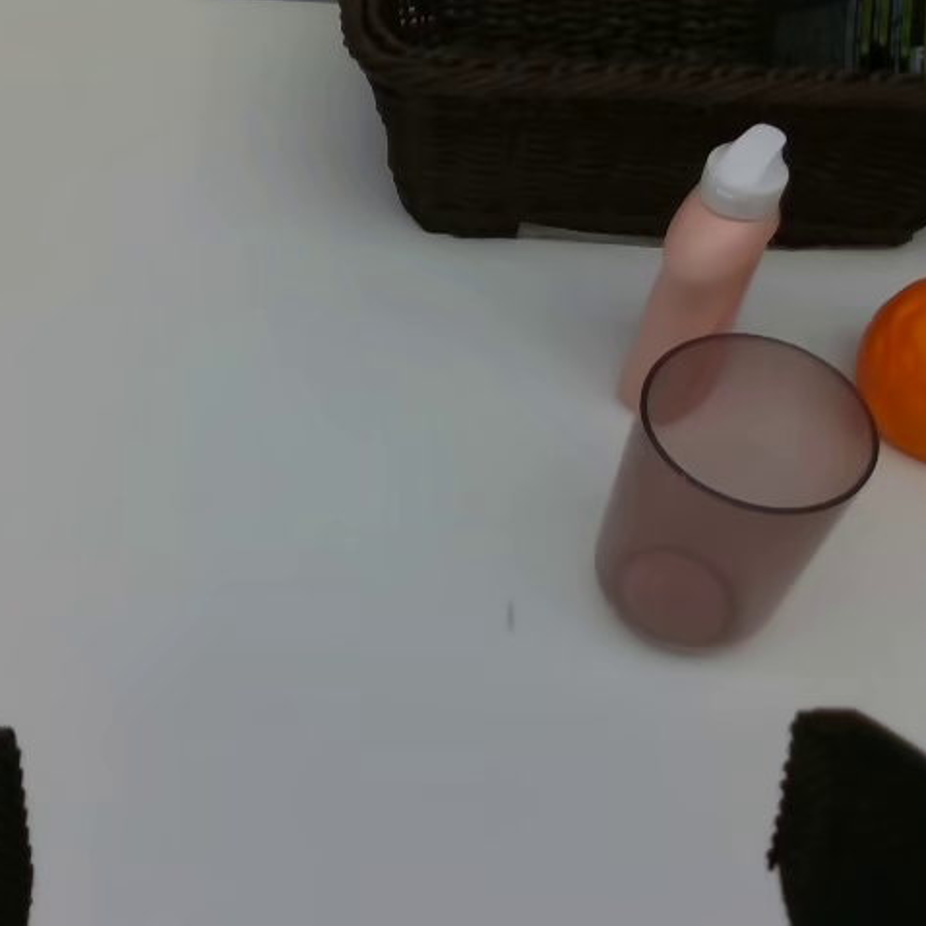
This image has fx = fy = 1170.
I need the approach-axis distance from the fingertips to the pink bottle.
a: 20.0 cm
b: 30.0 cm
b
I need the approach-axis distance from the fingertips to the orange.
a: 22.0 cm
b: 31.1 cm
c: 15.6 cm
b
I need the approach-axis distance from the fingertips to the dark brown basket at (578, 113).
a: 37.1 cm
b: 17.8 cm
a
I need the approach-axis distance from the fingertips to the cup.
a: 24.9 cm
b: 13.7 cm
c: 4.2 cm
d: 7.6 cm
a
